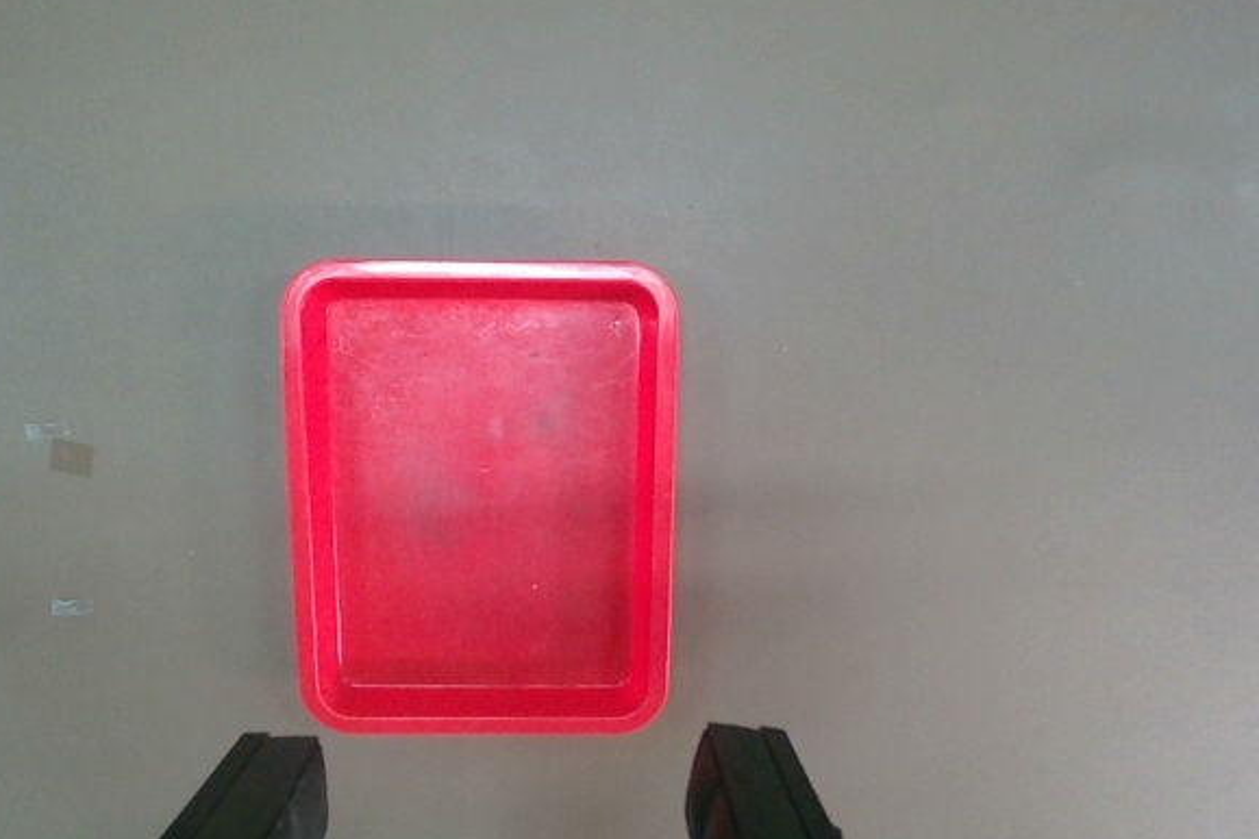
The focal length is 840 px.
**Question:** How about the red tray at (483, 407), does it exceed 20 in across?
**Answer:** nope

